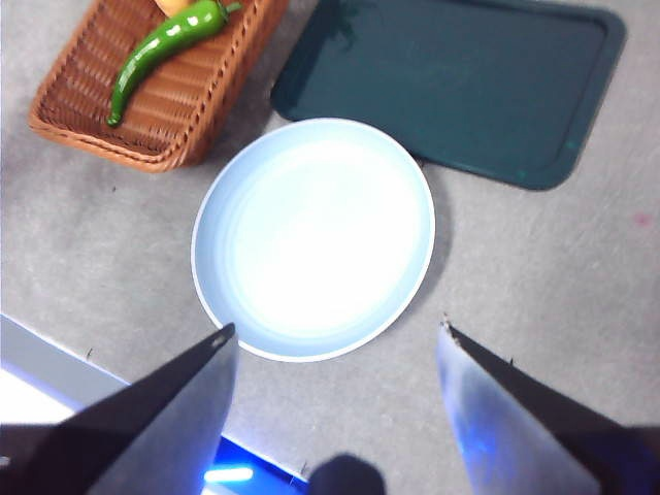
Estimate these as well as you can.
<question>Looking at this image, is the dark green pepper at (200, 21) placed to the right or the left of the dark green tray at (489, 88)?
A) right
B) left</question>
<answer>B</answer>
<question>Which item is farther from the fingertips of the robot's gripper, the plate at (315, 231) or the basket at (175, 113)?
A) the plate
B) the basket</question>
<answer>B</answer>
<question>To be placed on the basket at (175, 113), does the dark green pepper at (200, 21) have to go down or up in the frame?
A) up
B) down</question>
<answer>B</answer>
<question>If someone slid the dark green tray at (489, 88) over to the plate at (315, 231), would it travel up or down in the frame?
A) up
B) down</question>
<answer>B</answer>
